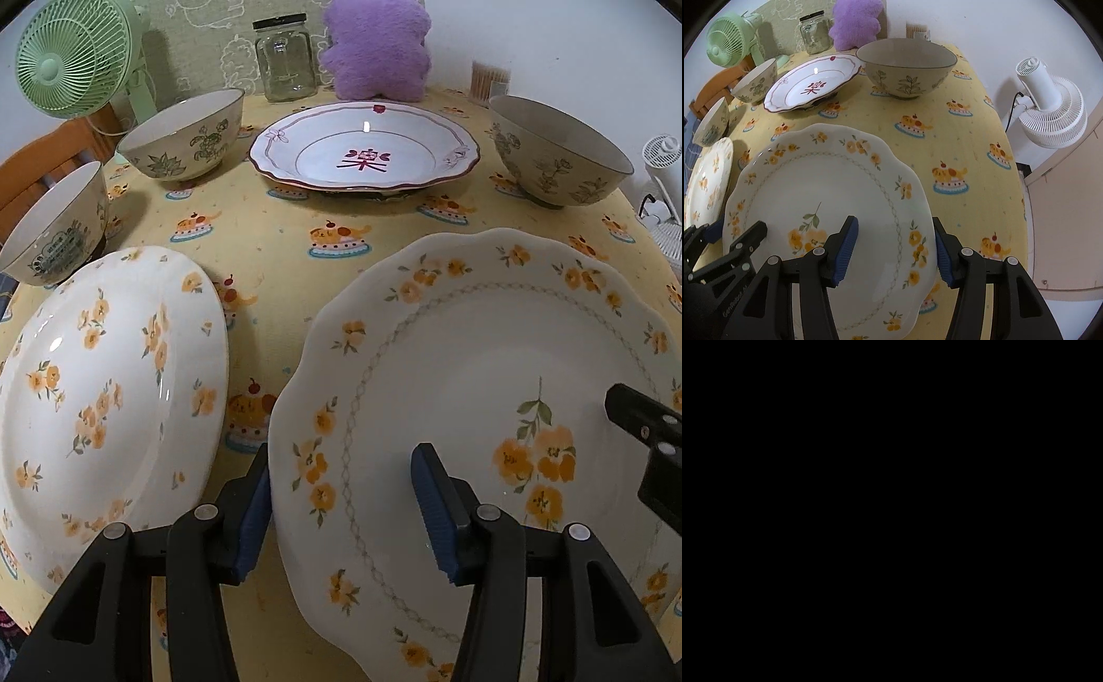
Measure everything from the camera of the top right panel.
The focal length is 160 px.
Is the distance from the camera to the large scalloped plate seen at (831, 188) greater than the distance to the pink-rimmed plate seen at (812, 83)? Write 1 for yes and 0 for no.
0
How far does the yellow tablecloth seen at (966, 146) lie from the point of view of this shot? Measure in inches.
approx. 6.8 inches
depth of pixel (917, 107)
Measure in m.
approx. 0.198 meters
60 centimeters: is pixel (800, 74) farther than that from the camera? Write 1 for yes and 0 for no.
0
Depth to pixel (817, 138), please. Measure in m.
approx. 0.142 meters
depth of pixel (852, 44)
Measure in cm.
approx. 29.4 centimeters
